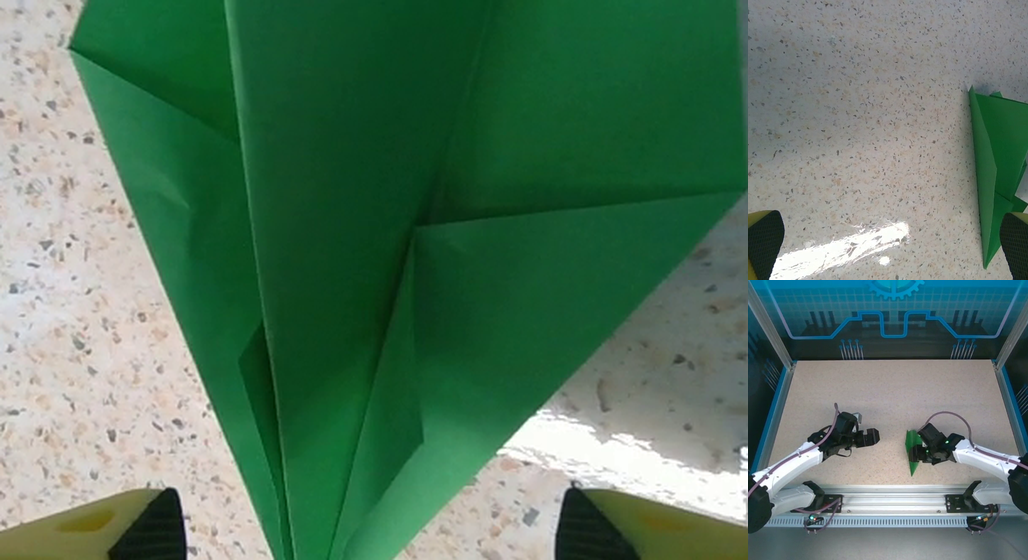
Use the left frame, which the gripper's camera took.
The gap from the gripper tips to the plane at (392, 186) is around 0.050 m.
